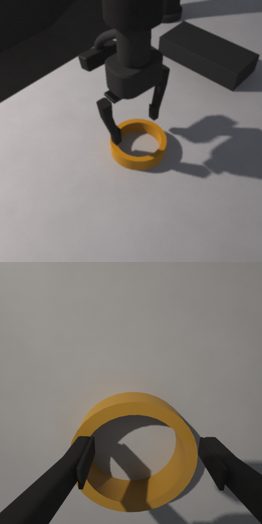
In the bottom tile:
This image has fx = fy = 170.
The estimated depth of pixel (172, 365) from the camera is 0.133 meters.
Pixel (228, 521) lies at roughly 0.180 meters from the camera.
The estimated depth of pixel (78, 415) from the camera is 0.142 meters.
Pixel (180, 368) sits 0.134 meters from the camera.
The z-distance from the camera to pixel (76, 375) is 0.133 meters.
